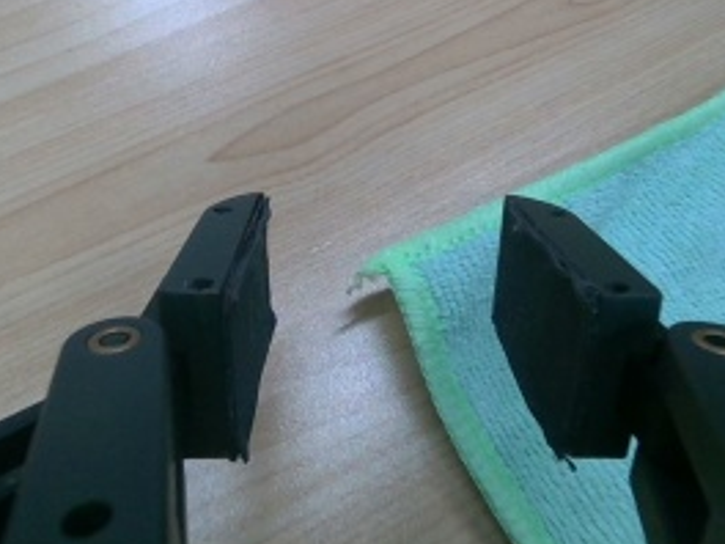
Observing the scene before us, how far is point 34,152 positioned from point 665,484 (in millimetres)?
156

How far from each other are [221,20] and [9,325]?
0.105 m

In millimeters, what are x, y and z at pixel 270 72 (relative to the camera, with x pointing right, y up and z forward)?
(-27, 57, 169)

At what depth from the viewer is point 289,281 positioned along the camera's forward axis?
141 mm

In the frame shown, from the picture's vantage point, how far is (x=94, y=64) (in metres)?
0.166

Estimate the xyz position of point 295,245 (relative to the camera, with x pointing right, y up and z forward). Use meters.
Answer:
(-0.017, 0.006, 0.145)

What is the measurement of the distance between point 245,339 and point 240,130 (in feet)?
0.287

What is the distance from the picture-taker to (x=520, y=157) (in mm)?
162

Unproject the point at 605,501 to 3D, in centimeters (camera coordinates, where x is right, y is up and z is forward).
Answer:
(5.0, -4.7, 12.5)

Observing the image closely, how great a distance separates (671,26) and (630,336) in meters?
0.163

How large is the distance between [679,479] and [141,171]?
0.135m

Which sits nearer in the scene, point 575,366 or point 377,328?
point 575,366

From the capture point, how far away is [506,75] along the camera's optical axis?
175 mm

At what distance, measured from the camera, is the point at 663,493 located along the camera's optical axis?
0.063m

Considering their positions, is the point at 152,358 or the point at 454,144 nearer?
the point at 152,358

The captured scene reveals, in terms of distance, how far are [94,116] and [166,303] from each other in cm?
10.2

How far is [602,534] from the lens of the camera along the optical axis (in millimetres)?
123

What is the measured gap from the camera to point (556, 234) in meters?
0.081

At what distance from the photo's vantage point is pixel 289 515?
12.0 centimetres

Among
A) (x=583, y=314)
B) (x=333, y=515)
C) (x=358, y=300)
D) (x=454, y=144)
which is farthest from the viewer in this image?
(x=454, y=144)

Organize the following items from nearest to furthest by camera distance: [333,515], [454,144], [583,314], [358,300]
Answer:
[583,314] → [333,515] → [358,300] → [454,144]

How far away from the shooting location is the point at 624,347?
68 mm

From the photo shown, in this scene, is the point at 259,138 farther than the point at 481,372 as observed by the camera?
Yes
